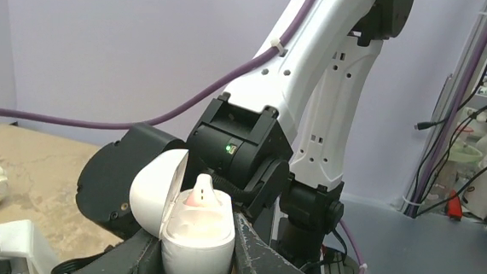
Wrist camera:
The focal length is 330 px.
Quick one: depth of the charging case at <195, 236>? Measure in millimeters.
104 mm
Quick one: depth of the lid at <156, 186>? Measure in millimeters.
107 mm
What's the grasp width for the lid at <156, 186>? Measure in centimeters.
1.6 cm
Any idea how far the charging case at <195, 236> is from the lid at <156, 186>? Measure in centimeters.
2.0 cm
